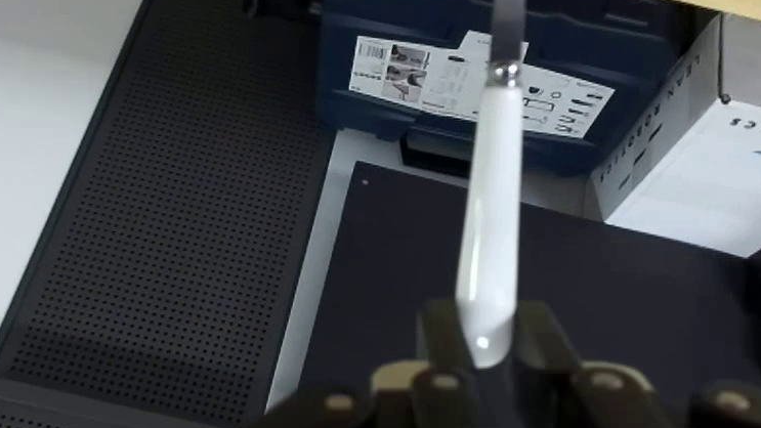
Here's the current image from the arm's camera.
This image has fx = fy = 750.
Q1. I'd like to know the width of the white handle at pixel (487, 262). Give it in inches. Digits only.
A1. 0.4

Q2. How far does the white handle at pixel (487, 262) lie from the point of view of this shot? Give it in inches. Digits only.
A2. 6.2

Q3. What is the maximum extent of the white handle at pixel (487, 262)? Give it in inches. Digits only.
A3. 2.3

